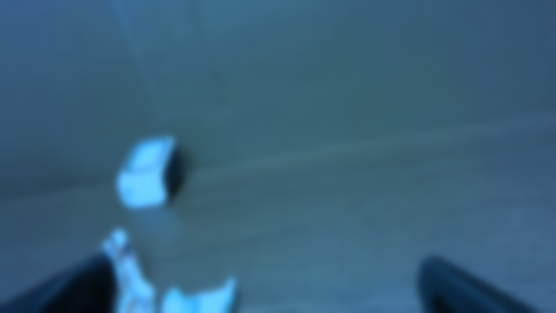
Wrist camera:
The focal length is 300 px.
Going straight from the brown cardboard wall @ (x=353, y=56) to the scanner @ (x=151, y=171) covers 41.6 centimeters.
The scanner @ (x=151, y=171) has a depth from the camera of 53.4 centimeters.
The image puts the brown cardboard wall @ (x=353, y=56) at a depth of 54.8 centimeters.
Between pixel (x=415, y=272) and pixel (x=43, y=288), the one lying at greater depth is pixel (x=415, y=272).
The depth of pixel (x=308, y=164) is 56.6 centimeters.
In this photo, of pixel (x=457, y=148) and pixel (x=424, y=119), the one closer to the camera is pixel (x=457, y=148).
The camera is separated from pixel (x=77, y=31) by 56.9 centimeters.
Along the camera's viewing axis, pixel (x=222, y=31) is 54.9 centimeters out.
